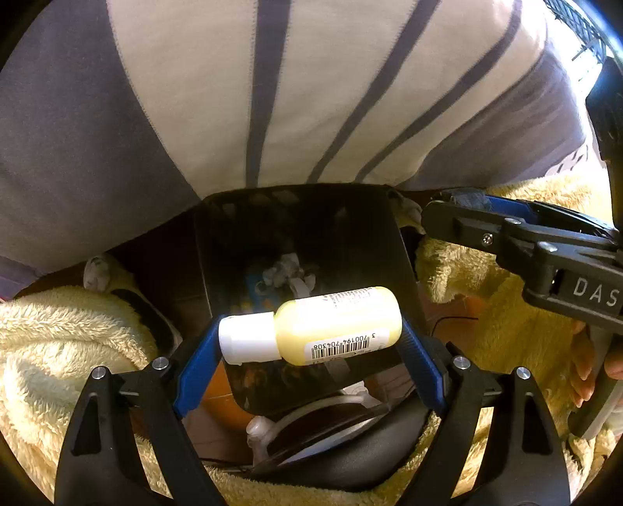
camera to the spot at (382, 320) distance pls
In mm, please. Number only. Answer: 95
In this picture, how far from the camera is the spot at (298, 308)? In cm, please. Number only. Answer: 9.9
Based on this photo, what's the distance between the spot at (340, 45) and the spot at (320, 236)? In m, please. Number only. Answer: 0.353
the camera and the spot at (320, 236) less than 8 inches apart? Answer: No.
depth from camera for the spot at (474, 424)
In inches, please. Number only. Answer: 1.6
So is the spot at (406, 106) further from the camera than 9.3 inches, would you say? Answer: No.
